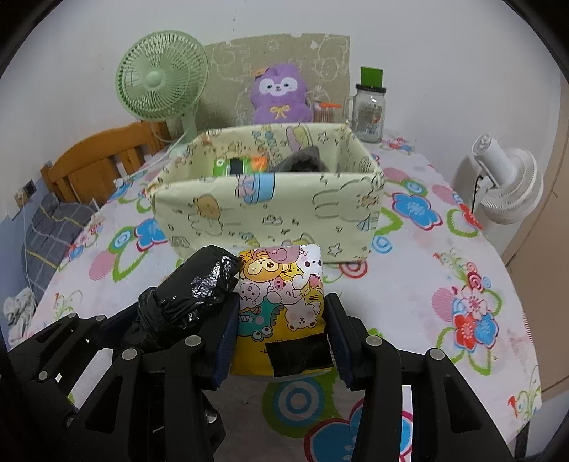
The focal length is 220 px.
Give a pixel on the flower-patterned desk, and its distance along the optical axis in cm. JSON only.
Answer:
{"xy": [445, 256], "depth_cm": 20.5}

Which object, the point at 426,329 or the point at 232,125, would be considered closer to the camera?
the point at 426,329

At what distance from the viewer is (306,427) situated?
112 millimetres

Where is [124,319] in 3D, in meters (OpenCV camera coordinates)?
(-0.100, 0.048, 0.106)

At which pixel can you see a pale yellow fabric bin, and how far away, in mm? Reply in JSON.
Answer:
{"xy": [270, 213], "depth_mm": 164}

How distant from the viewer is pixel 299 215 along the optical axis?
0.165 metres

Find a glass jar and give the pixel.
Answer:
(368,110)

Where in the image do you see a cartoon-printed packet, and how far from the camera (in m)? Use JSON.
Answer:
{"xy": [283, 302], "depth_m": 0.109}

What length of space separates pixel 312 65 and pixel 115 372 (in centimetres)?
65.3

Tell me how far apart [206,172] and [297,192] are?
0.547 ft

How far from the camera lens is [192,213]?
16.5cm

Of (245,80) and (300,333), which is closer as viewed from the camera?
(300,333)

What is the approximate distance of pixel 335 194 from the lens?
0.490 ft

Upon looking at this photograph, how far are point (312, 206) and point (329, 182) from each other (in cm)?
2.2

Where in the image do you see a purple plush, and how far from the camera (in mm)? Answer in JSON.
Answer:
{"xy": [279, 94], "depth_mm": 413}

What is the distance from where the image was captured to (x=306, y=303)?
0.108 metres

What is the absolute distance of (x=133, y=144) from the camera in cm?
56.4

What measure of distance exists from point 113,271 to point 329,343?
0.275m

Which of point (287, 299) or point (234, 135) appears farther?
point (234, 135)

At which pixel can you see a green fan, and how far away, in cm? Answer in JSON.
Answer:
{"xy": [162, 76], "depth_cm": 28.3}

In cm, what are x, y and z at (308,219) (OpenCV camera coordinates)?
(2.0, -1.9, 16.7)

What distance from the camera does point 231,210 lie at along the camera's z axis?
0.160m

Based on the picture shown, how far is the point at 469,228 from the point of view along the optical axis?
0.770ft
